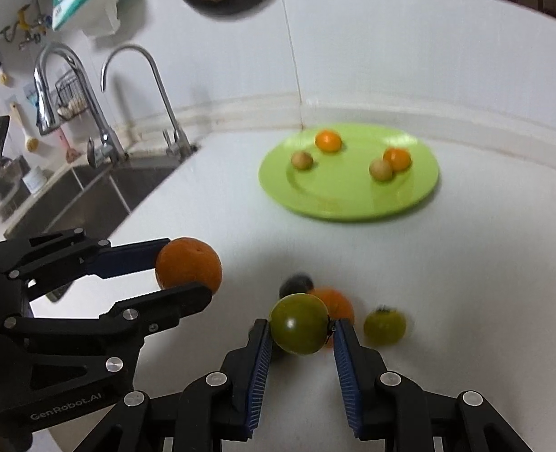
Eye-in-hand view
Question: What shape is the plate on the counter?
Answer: The plate is round.

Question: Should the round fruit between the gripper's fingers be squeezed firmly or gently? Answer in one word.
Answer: Gently

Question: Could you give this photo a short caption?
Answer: Robot gripper picking up fruit in a kitchen

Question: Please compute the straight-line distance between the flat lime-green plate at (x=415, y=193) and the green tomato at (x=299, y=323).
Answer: About 21.0 cm apart.

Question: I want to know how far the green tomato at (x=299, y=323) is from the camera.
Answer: It's roughly 11.0 cm from the lens.

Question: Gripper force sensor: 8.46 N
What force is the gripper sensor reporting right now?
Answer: The gripper force sensor reads 8.46 N.

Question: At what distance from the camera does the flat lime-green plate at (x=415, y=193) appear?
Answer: It's roughly 25.7 cm from the lens.

